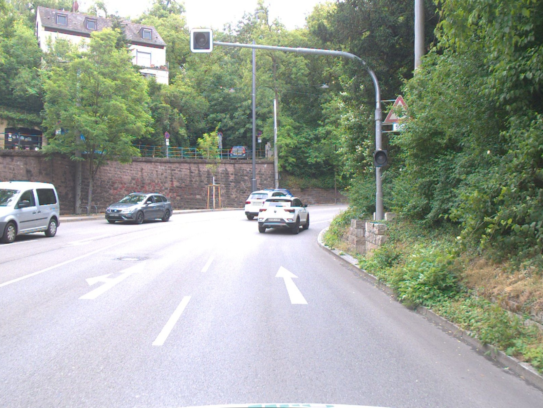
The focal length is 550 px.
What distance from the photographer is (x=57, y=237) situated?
63.3 ft

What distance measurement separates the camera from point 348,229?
1802 centimetres

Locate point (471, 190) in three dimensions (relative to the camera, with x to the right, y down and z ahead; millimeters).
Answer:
(2978, -194, 8228)

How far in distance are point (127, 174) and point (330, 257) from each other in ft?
84.5

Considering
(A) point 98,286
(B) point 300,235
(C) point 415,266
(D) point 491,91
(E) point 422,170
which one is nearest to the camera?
(D) point 491,91

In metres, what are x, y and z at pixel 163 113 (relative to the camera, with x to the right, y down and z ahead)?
(-10.20, -8.16, 51.38)

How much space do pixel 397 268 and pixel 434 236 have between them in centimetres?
249

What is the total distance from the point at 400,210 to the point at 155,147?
136ft

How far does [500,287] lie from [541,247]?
0.86 meters

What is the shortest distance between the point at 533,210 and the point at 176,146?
5179 centimetres

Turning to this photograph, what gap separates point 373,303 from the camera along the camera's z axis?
8.66m

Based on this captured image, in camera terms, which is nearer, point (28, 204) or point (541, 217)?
point (541, 217)

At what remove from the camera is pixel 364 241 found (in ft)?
51.9

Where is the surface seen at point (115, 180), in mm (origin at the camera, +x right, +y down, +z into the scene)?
(-10656, -1525, 37345)

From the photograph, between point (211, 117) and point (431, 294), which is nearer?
point (431, 294)

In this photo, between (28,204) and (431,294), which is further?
(28,204)

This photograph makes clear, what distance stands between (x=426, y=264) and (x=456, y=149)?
377 cm

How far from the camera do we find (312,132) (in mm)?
54176

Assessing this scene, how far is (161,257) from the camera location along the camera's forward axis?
14.4m

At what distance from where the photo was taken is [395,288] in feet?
31.0

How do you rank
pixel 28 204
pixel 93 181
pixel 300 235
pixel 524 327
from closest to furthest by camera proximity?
pixel 524 327 → pixel 28 204 → pixel 300 235 → pixel 93 181

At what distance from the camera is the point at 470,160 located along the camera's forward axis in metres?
9.43

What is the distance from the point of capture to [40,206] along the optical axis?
1821 centimetres
